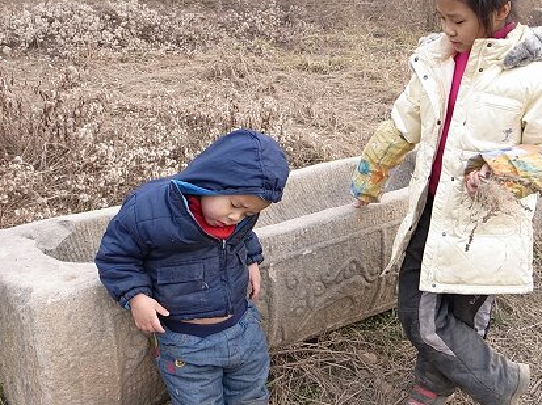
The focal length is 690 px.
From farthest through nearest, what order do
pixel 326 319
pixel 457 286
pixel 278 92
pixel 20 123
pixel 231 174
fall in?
pixel 278 92
pixel 20 123
pixel 326 319
pixel 457 286
pixel 231 174

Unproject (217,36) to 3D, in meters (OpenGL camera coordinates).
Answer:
(-0.54, 1.67, -6.98)

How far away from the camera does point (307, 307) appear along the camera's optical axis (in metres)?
2.51

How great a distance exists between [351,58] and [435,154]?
16.0 feet

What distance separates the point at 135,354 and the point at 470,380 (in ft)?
3.52

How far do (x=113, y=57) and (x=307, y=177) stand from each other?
3.60m

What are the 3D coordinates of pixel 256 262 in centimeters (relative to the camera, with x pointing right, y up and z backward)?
(-4, -19, -218)

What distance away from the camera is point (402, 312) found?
90.5 inches

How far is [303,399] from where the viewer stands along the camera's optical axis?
98.9 inches

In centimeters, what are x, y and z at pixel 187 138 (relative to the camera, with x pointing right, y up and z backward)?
(-48, 37, -404)

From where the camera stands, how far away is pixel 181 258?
1.91m

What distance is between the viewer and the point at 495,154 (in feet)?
6.22

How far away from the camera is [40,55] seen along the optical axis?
19.9 feet

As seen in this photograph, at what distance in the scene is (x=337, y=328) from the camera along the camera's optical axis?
2.75 meters

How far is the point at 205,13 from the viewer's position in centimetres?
796

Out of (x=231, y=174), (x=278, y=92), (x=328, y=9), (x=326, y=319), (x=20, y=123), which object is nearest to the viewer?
(x=231, y=174)

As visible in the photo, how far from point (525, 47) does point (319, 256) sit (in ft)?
3.24

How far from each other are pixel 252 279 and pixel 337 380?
69 centimetres

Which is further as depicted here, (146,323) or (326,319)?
(326,319)

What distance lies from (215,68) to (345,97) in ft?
3.63

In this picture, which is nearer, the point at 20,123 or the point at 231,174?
the point at 231,174

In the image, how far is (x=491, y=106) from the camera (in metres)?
1.97
